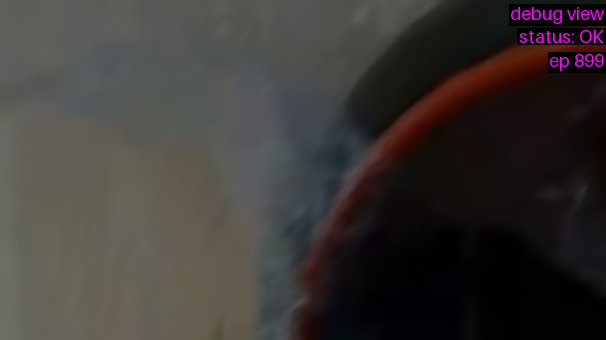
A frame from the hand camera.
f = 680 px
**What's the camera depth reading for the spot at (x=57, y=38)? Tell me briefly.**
Maybe 19.8 cm.

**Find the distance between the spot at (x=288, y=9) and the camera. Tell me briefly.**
It's about 18.1 cm away.

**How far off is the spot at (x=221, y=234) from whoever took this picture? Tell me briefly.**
Maybe 19.8 cm.

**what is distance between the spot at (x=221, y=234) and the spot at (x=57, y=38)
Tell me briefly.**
My estimate is 7.1 cm.

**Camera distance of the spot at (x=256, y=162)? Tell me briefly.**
The camera is 19.2 cm from the spot at (x=256, y=162).

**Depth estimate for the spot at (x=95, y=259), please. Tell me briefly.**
It's about 20.9 cm away.

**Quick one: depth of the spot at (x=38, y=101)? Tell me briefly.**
20.4 cm, roughly.

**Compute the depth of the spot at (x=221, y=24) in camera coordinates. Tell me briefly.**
That's 18.6 cm.

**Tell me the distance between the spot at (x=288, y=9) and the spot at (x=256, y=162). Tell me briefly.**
It's about 4.3 cm.

